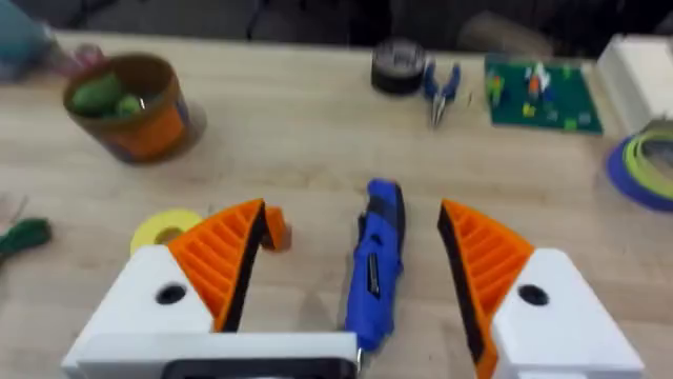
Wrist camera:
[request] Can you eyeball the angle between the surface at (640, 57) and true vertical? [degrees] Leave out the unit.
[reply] 88
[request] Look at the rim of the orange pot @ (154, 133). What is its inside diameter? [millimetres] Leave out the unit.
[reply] 131
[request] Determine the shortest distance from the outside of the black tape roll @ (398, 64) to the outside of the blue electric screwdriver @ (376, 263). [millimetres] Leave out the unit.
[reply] 193
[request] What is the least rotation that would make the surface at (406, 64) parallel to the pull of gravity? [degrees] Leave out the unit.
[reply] 85
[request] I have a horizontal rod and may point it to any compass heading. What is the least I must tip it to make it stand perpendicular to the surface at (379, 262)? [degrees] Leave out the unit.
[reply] 75
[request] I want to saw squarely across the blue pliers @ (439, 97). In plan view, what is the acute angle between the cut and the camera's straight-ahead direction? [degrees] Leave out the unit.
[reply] 81
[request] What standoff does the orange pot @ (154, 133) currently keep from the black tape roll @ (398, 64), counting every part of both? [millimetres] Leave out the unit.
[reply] 278
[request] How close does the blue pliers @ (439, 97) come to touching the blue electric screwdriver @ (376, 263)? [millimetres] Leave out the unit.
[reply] 153
